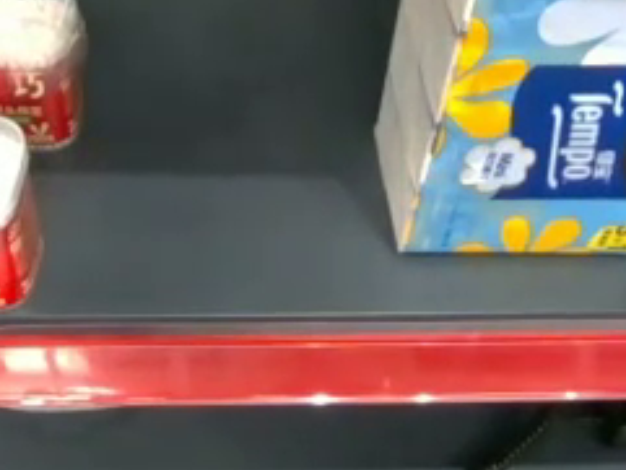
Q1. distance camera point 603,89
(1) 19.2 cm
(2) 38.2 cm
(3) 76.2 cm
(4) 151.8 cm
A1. 2

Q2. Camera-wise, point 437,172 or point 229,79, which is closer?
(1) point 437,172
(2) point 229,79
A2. 1

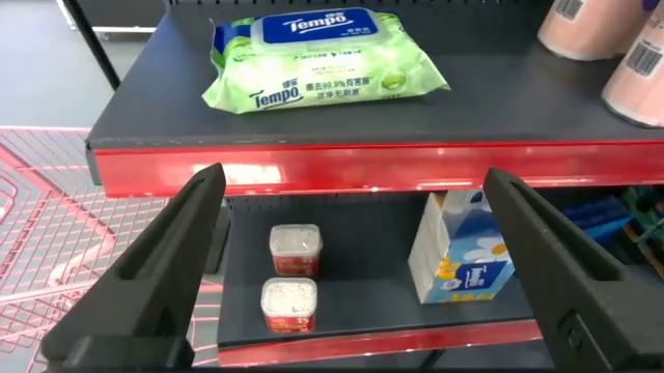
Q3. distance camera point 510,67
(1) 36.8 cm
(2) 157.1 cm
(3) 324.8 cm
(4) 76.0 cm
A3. 1

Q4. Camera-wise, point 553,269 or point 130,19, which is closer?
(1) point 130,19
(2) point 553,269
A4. 2

